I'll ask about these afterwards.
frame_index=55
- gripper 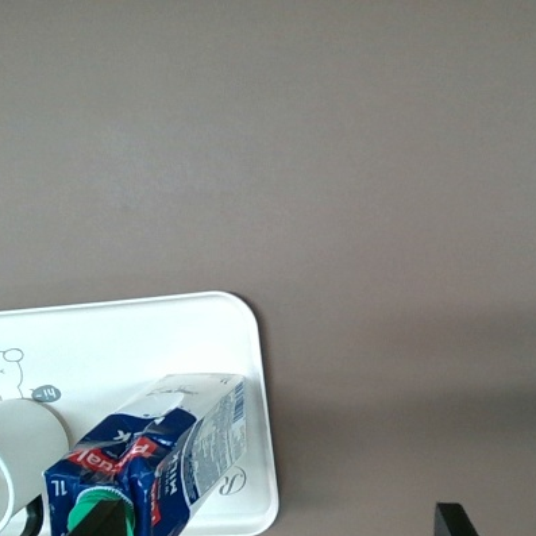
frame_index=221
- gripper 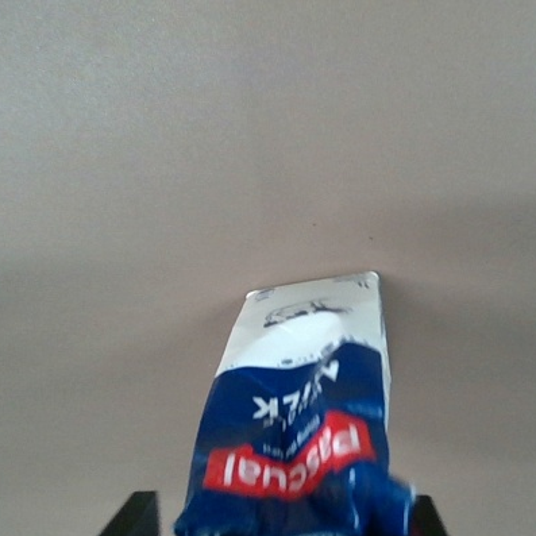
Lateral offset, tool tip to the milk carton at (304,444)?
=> 6 millimetres right
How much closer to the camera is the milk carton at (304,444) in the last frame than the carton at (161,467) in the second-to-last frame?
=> 140 millimetres
